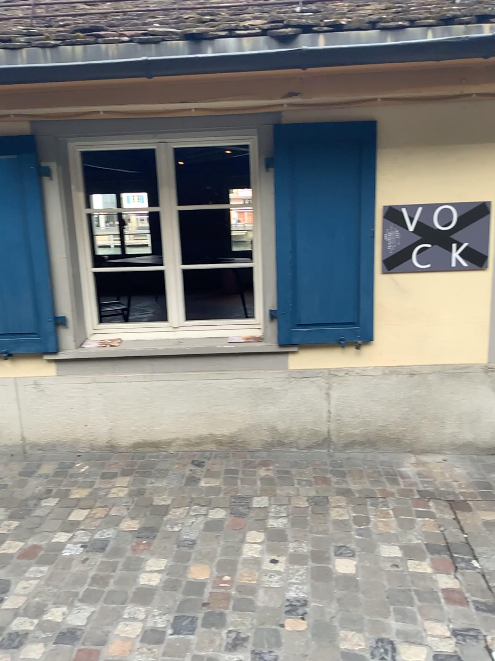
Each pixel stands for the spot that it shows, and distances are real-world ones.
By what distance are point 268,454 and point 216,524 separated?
2.54 ft

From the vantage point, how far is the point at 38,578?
2295 mm

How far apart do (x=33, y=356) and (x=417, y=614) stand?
247 centimetres

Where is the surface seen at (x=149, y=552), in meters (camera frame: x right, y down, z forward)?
(-0.43, 1.02, 2.44)

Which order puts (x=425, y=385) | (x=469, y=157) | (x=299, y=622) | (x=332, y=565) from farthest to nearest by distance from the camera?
1. (x=425, y=385)
2. (x=469, y=157)
3. (x=332, y=565)
4. (x=299, y=622)

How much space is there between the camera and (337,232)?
3.15 metres

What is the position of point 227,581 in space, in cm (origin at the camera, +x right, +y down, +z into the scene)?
(-8, 106, 226)

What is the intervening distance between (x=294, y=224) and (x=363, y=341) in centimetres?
81

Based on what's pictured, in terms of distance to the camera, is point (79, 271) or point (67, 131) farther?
point (79, 271)

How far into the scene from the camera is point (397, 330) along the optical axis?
3293 millimetres

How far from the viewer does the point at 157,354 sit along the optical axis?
3.34m

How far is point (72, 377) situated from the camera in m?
3.34

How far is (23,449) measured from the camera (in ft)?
11.3

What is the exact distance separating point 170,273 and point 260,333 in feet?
2.28

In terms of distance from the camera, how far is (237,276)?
11.5 feet

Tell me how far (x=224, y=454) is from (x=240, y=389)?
41cm

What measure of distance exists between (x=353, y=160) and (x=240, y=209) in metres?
0.74

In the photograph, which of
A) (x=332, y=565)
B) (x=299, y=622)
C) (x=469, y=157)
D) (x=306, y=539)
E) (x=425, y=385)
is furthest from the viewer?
(x=425, y=385)

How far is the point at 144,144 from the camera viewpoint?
10.7ft

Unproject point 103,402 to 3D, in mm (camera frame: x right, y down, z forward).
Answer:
(-887, 492, 3379)

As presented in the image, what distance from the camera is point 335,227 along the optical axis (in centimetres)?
315

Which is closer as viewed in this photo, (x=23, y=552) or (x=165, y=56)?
(x=23, y=552)
